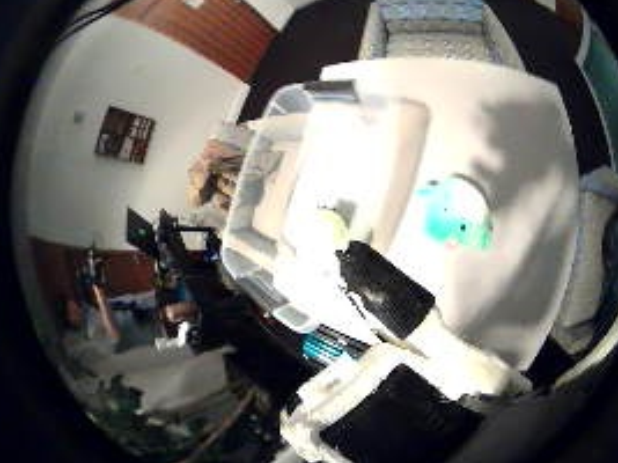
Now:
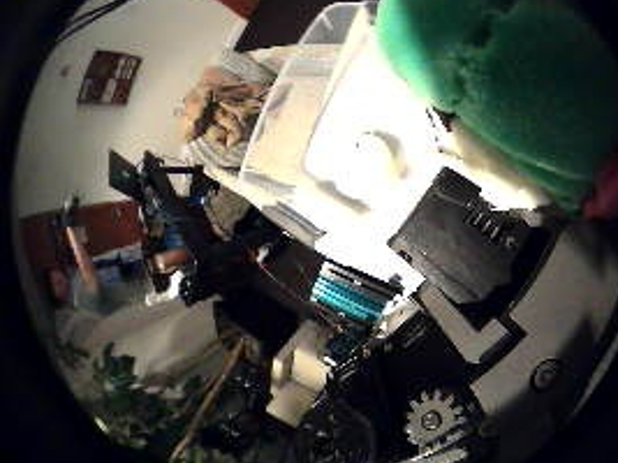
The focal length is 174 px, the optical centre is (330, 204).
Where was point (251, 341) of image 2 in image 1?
[260, 393]
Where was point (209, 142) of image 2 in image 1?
[214, 207]
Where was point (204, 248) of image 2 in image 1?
[207, 304]
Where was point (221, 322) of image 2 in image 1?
[231, 373]
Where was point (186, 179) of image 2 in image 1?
[202, 236]
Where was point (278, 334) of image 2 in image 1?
[288, 387]
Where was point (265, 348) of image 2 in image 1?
[272, 401]
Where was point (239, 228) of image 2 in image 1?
hidden
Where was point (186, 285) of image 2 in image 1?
[192, 335]
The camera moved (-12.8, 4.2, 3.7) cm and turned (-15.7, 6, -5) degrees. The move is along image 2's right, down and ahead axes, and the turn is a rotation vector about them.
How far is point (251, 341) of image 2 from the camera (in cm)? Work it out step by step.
Match in image 1: (260, 393)
Lens distortion: too large to triangulate
Depth ~ 104.4 cm
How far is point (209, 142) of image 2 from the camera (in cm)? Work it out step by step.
Match in image 1: (214, 207)
Lens distortion: too large to triangulate
Depth ~ 76.4 cm
